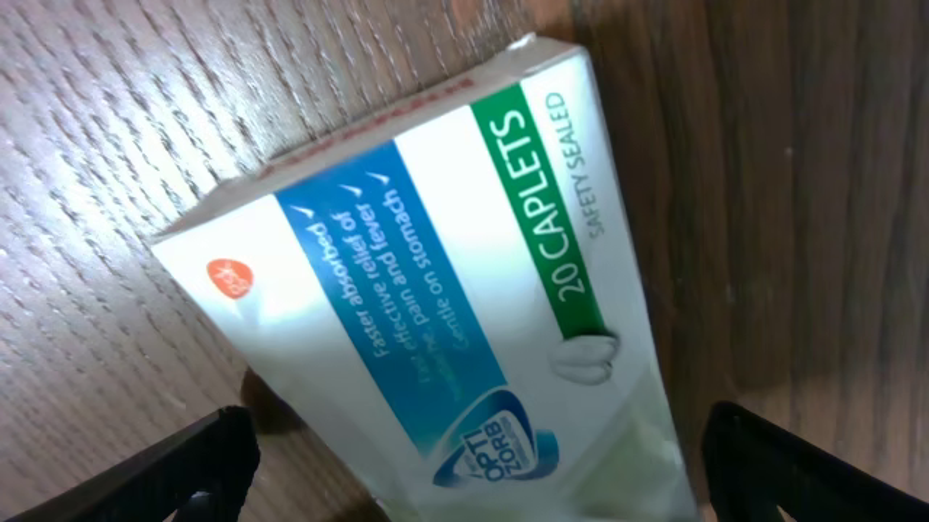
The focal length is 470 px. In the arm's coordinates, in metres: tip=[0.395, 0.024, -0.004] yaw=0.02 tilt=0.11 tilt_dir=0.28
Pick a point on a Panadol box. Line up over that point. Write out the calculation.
Panadol box: at (408, 268)
Spot straight below the gripper: (459, 399)
Offset right in the image ≈ -0.009 m
Offset up in the image ≈ 0.046 m
Image right, in the arm's axes = (cos(yaw), sin(yaw)) = (cos(0.02), sin(0.02)) = (1.000, 0.020)
Image up, in the arm's axes = (-sin(yaw), cos(yaw)) = (-0.020, 1.000)
Move = offset right * image right + offset up * image up = -0.009 * (1.000, 0.020) + 0.046 * (-0.020, 1.000) = (-0.010, 0.046) m
Target = tip + move = (0.395, 0.024) + (-0.010, 0.046) = (0.385, 0.070) m
Length of the move = sqrt((-0.010)^2 + 0.046^2) = 0.047 m
Lined up before the move (within 0.02 m)? 0.047 >= 0.02, so no
